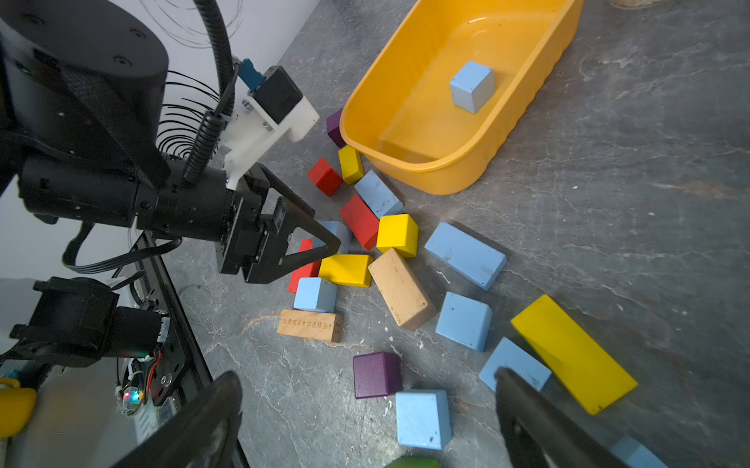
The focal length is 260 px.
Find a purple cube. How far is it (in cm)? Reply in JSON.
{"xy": [376, 374], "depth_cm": 20.0}
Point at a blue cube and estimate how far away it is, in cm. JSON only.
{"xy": [422, 419], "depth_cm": 17.5}
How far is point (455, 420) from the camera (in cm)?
19.1
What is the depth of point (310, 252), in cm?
24.1
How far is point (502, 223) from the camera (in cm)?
22.6
